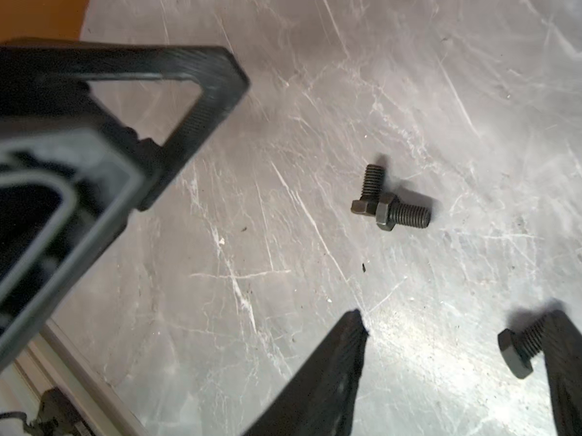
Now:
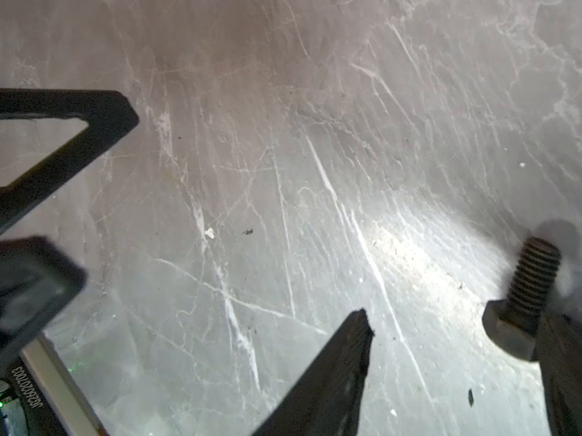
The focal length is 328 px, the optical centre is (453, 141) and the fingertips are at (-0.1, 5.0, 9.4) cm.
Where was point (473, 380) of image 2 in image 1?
[363, 257]
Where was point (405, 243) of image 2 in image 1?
[323, 197]
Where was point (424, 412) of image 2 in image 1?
[344, 290]
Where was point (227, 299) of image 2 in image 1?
[234, 279]
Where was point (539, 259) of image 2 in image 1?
[373, 173]
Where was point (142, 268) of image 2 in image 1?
[179, 287]
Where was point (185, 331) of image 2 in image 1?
[208, 317]
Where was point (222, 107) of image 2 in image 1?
[226, 163]
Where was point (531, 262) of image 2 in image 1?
[370, 175]
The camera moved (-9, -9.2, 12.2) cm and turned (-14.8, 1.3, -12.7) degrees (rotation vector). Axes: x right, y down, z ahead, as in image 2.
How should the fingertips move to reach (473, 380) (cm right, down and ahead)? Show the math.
In image 1: (363, 257)
Lens distortion: small
Corrected for the turn = (363, 257) rotated by (14.8, -1.3, 12.7) degrees = (346, 147)
Parallax in y = 147 − 380 = -233 px
Pixels from centre = 147 − 141 = 6 px
Depth = (focal length × move down − pixels from centre × move ahead) / parallax = (328 × (-9.2) − 6 × 12.2) / (-233) = (-3017.6 − 73.2) / (-233) = -3090.8 / (-233) = 13.3 cm
Right of the camera ≈ 0.8 cm
Down from the camera ≈ 9.1 cm
From the fingertips = (right, down, depth) − fingertips = (0.8, 9.1, 13.3) − (-0.1, 5.0, 9.4) = (0.9, 4.1, 3.9) cm
Would the fingertips close on that exact spot? no
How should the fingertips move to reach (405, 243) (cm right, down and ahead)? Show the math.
In image 1: (323, 197)
Lens distortion: small
Corrected for the turn = (323, 197) rotated by (14.8, -1.3, 12.7) degrees = (314, 81)
Parallax in y = 81 − 243 = -162 px
Pixels from centre = 81 − 141 = -60 px
Depth = (focal length × move down − pixels from centre × move ahead) / parallax = (328 × (-9.2) − (-60) × 12.2) / (-162) = (-3017.6 − (-732)) / (-162) = -2285.6 / (-162) = 14.1 cm
Right of the camera ≈ -2.1 cm
Down from the camera ≈ 4.1 cm
From the fingertips = (right, down, depth) − fingertips = (-2.1, 4.1, 14.1) − (-0.1, 5.0, 9.4) = (-2.0, -0.9, 4.7) cm
Would the fingertips close on that exact spot? no
